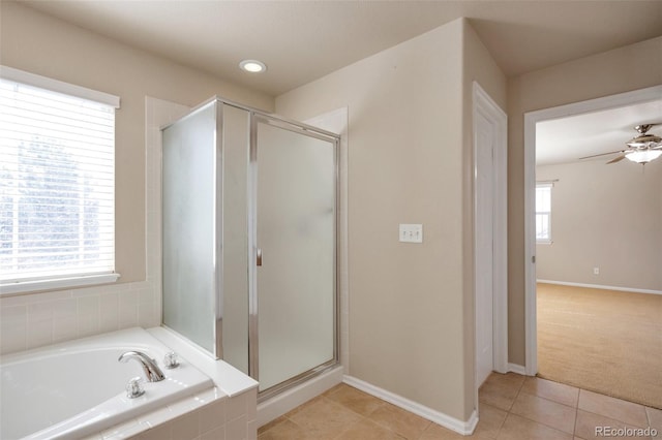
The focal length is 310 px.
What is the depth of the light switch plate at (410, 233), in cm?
211.3
